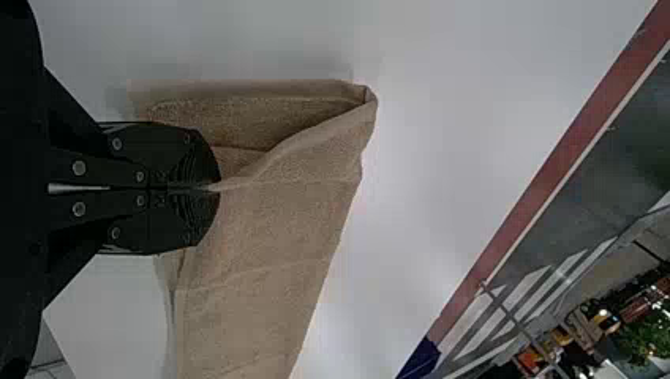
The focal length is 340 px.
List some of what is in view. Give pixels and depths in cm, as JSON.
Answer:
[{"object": "towel", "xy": [275, 221], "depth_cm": 33.0}]

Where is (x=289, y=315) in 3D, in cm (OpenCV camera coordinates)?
(-5.9, 16.5, 44.3)

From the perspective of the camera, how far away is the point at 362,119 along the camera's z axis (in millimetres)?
283

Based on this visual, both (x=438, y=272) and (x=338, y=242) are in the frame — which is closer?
(x=338, y=242)

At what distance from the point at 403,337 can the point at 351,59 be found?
66.0cm

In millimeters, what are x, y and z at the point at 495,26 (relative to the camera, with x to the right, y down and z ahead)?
(142, -144, 302)

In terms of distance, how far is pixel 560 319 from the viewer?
7343 mm

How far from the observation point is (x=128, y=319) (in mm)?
320

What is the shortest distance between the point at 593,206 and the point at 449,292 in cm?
399.1

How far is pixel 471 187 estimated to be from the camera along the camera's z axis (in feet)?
1.521

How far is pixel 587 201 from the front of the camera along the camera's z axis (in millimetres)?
3518

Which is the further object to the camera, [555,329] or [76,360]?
[555,329]

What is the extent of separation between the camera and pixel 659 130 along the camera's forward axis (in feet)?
10.365

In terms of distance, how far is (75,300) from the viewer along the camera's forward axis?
0.276 meters

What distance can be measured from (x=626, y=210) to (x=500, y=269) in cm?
241.9

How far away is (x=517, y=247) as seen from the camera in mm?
3414

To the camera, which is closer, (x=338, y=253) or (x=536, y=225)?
(x=338, y=253)

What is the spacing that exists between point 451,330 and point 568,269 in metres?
2.286
